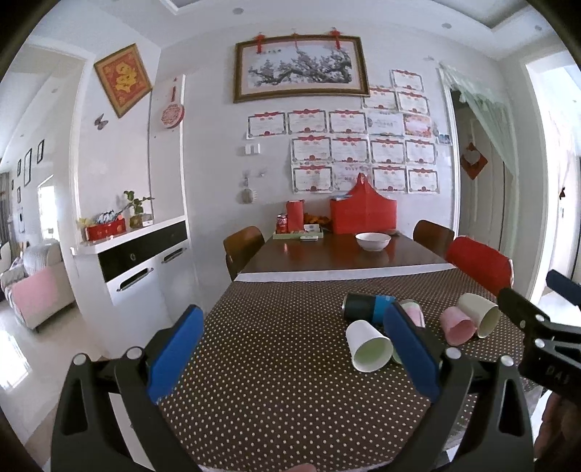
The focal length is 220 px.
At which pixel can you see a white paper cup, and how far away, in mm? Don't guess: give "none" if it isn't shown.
[367, 345], 340 millimetres

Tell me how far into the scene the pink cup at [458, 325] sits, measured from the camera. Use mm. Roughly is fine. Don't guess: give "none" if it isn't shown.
329

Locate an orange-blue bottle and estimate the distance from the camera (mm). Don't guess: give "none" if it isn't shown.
none

